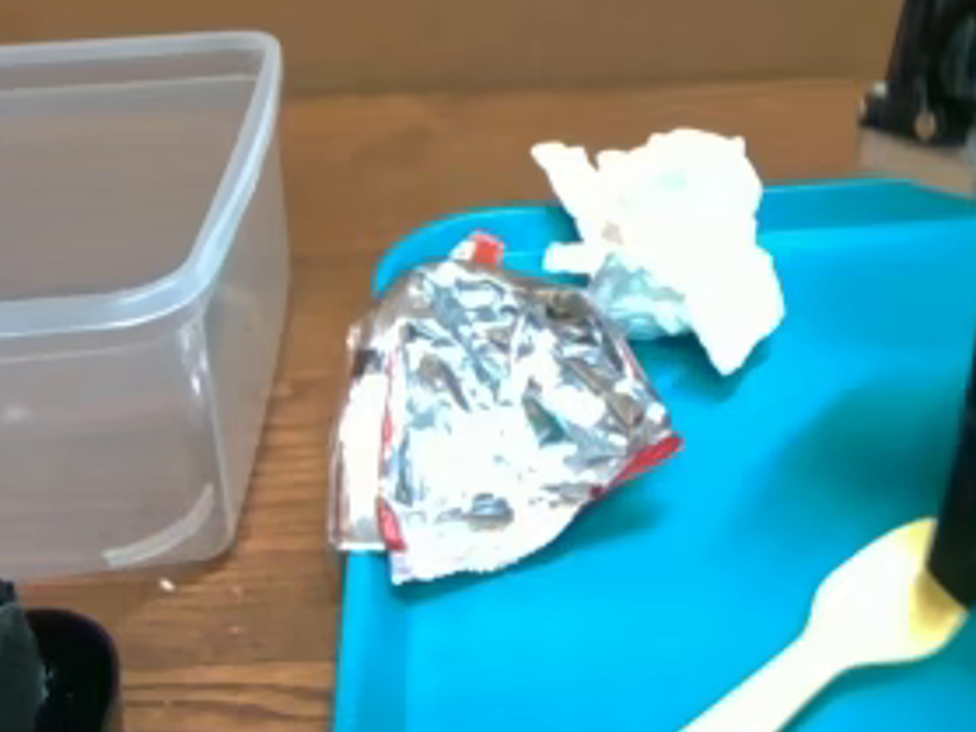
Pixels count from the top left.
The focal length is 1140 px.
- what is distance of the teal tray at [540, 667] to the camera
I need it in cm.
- 29 cm
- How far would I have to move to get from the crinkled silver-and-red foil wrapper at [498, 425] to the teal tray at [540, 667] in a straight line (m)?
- 0.07 m
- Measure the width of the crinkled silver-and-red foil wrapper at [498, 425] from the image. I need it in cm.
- 9 cm
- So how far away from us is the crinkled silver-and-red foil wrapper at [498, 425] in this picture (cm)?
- 32 cm
